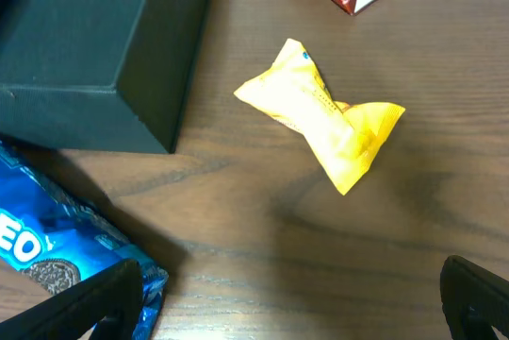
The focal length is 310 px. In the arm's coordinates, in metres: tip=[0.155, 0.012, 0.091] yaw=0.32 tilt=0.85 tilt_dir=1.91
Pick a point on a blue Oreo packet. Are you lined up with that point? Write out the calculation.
Blue Oreo packet: pixel (47, 228)
Where the gripper would land if it went straight down: (291, 293)
Gap right in the picture ≈ -0.133 m
Gap up in the picture ≈ 0.030 m
Picture right, in the arm's axes = (cos(yaw), sin(yaw)) = (cos(0.32), sin(0.32)) = (0.949, 0.315)
Picture up, in the arm's axes = (-sin(yaw), cos(yaw)) = (-0.315, 0.949)
Move = gap right × picture right + gap up × picture up = -0.133 × (0.949, 0.315) + 0.030 × (-0.315, 0.949) = (-0.136, -0.013) m
Target = tip + move = (0.155, 0.012) + (-0.136, -0.013) = (0.019, -0.001) m
Length of the move = √((-0.136)² + (-0.013)²) = 0.137 m
Lined up (within 0.02 m)? 0.137 ≥ 0.02, so no
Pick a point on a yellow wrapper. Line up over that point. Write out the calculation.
Yellow wrapper: pixel (344, 130)
Where the gripper would land if it went straight down: (291, 293)
Gap right in the picture ≈ 0.033 m
Gap up in the picture ≈ 0.089 m
Picture right, in the arm's axes = (cos(yaw), sin(yaw)) = (cos(0.32), sin(0.32)) = (0.949, 0.315)
Picture up, in the arm's axes = (-sin(yaw), cos(yaw)) = (-0.315, 0.949)
Move = gap right × picture right + gap up × picture up = 0.033 × (0.949, 0.315) + 0.089 × (-0.315, 0.949) = (0.003, 0.095) m
Target = tip + move = (0.155, 0.012) + (0.003, 0.095) = (0.158, 0.107) m
Length of the move = √(0.003² + 0.095²) = 0.095 m
Lined up already (within 0.02 m)? 0.095 ≥ 0.02, so no
